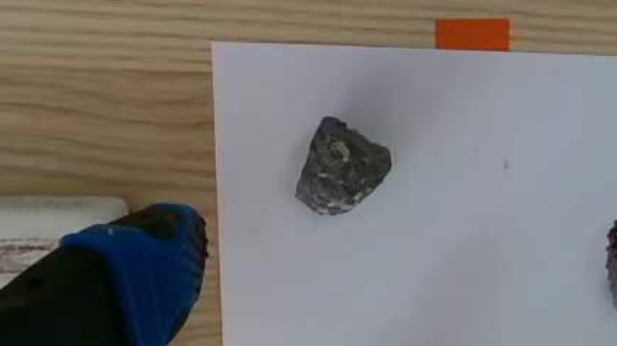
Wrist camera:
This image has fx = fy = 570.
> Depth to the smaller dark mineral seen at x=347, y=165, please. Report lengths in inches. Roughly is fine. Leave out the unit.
5
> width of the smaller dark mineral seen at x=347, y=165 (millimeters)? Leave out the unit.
19
